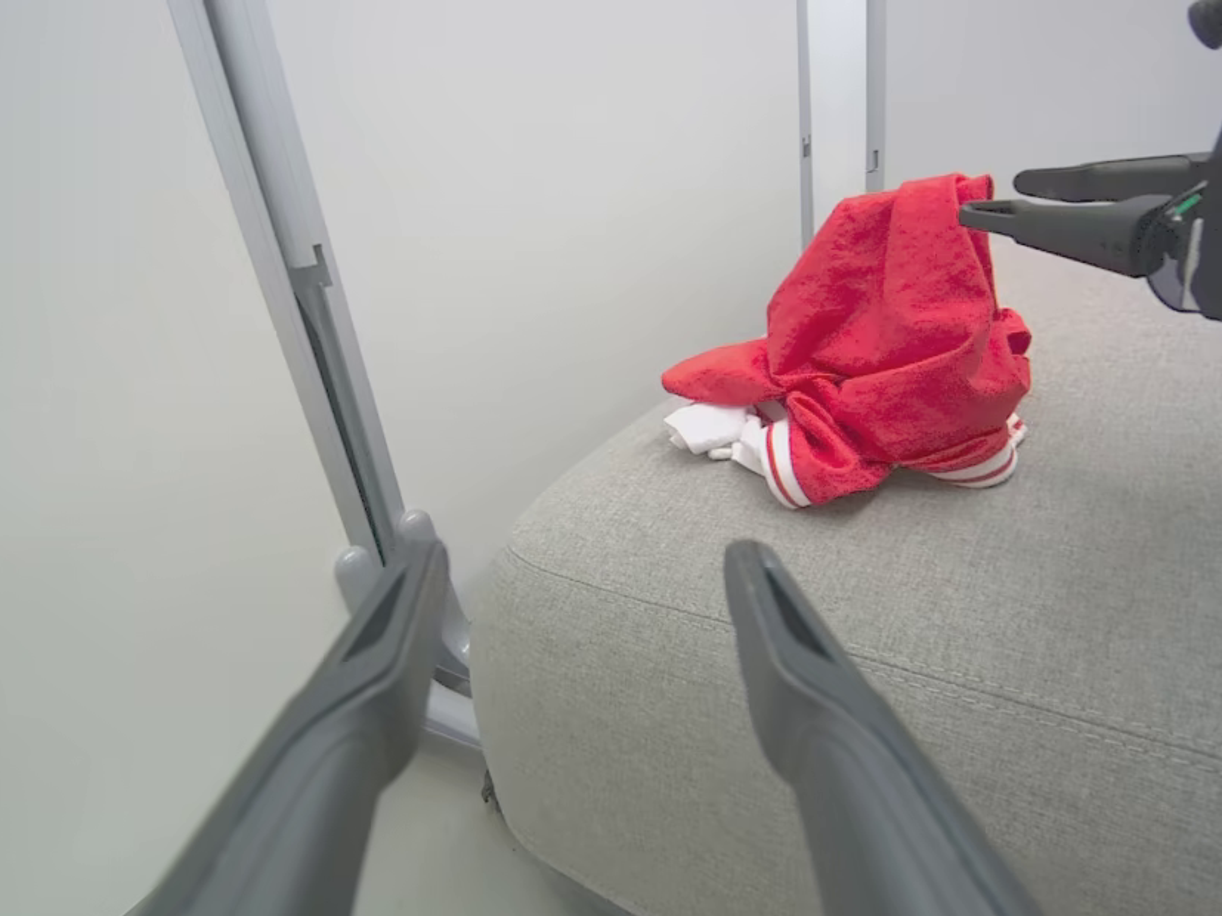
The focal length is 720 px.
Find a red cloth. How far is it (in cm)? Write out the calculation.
Location: (885, 359)
Edge pixels: (823, 227), (869, 488)
Span in the image = √((869 − 823)² + (488 − 227)²) = 265 px
Physical span ≈ 14.1 cm
Depth = focal length × physical span / span in the image = 720 × 14.1 / 265 = 38.3 cm
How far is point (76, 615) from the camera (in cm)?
48.8
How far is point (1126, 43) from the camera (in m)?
0.93
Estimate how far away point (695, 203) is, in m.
1.07
